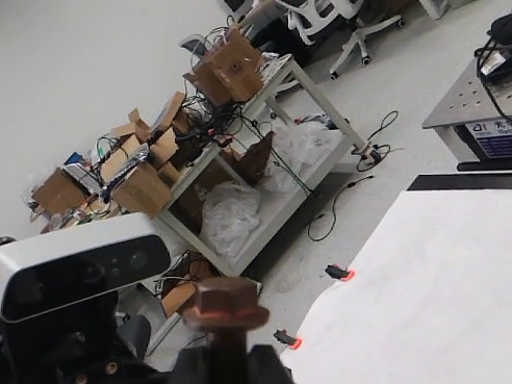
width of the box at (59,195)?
0.26 m, roughly.
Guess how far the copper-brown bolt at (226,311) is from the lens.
It's about 0.11 m away.
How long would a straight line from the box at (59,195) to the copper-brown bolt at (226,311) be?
Looks like 3.26 m.
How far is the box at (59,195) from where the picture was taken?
It's about 3.20 m away.
